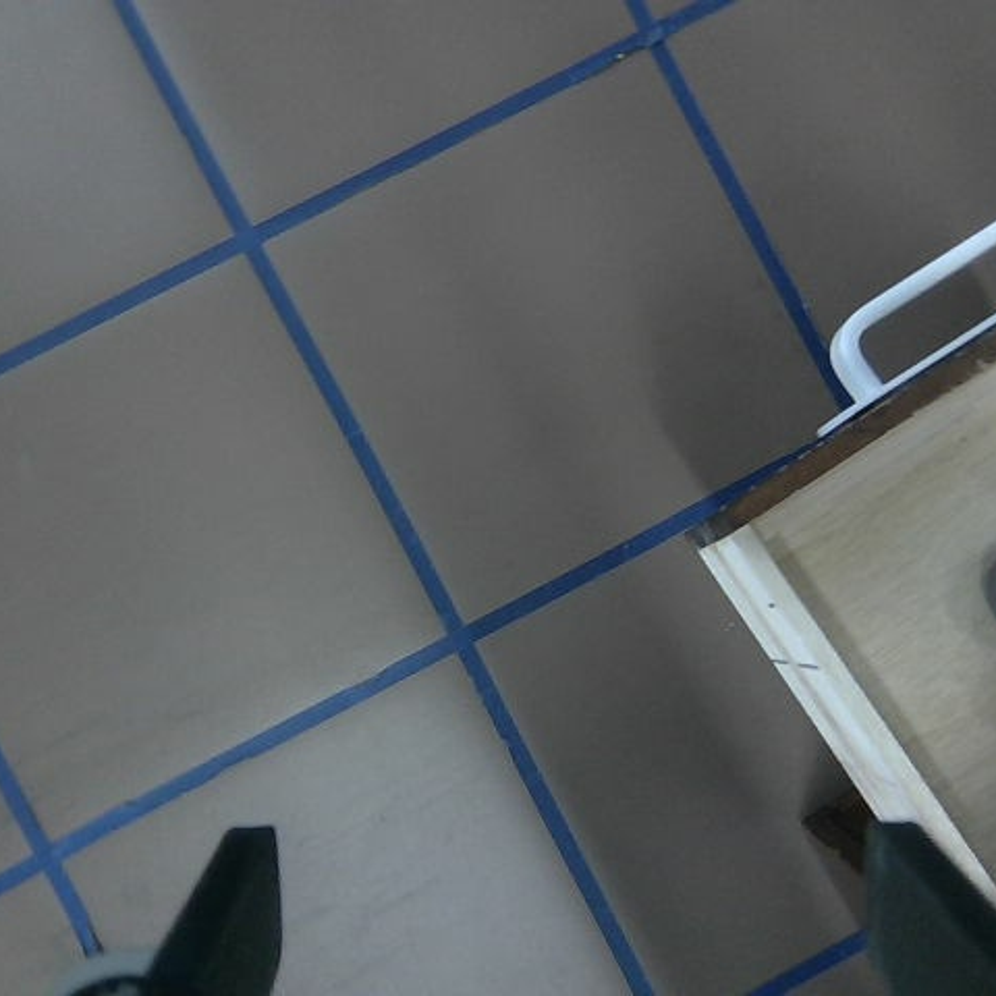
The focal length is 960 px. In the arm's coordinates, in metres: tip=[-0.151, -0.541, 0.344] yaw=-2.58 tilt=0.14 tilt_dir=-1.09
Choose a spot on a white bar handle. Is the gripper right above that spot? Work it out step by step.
White bar handle: pixel (851, 368)
Spot straight below the gripper: (508, 633)
Gap right in the image ≈ 0.130 m
Gap up in the image ≈ 0.115 m
Image right, in the arm's axes = (cos(yaw), sin(yaw)) = (cos(-2.58), sin(-2.58)) = (-0.846, -0.533)
Image up, in the arm's axes = (-sin(yaw), cos(yaw)) = (0.533, -0.846)
Move = gap right × image right + gap up × image up = 0.130 × (-0.846, -0.533) + 0.115 × (0.533, -0.846) = (-0.049, -0.167) m
Target = tip + move = (-0.151, -0.541) + (-0.049, -0.167) = (-0.200, -0.708) m
Distance to move = √((-0.049)² + (-0.167)²) = 0.174 m
Lined up (within 0.02 m)? 0.174 ≥ 0.02, so no
